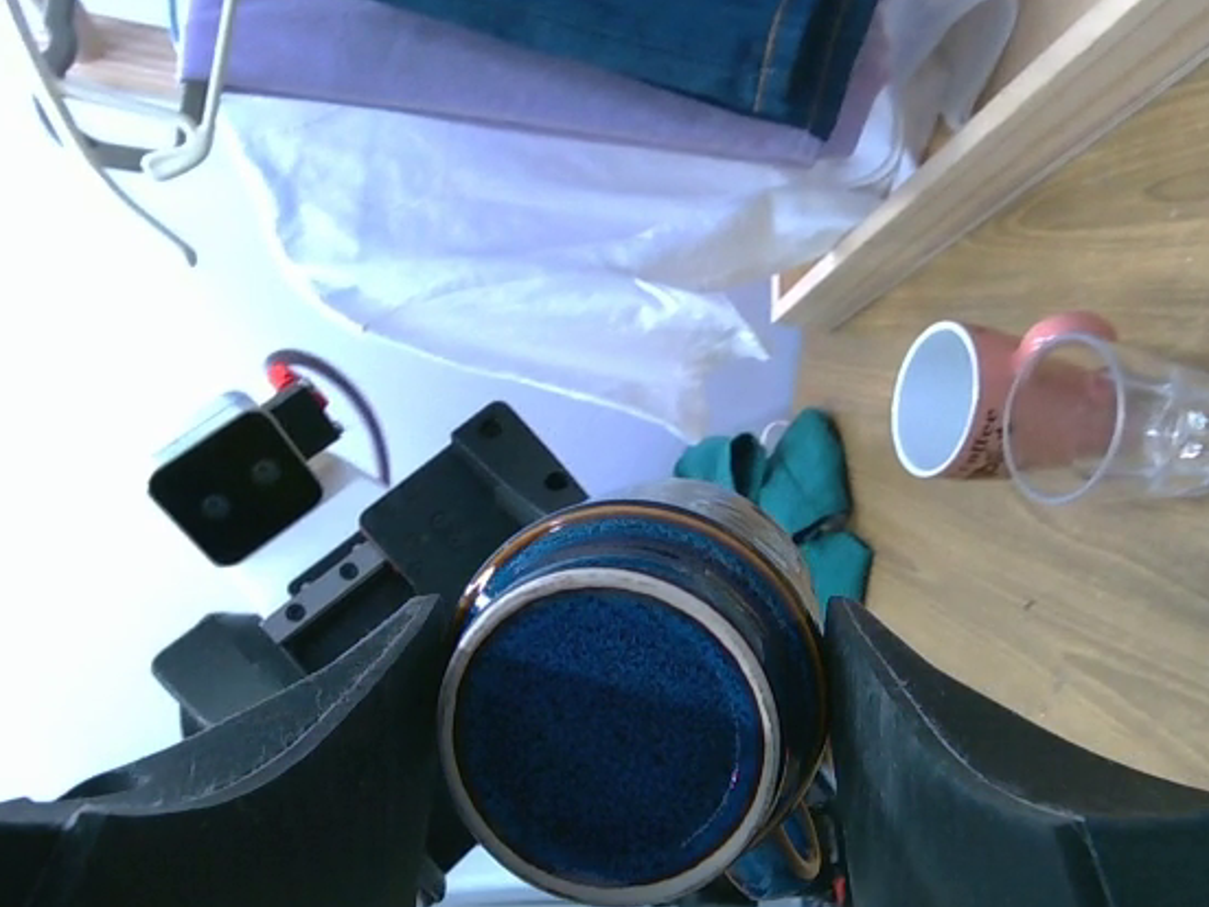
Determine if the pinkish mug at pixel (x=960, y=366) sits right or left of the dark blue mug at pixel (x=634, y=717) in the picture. right
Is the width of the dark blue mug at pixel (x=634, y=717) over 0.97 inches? yes
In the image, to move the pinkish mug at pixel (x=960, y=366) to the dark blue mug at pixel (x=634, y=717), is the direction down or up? down
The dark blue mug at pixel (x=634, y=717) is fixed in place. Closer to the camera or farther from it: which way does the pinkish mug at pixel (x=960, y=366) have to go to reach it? closer
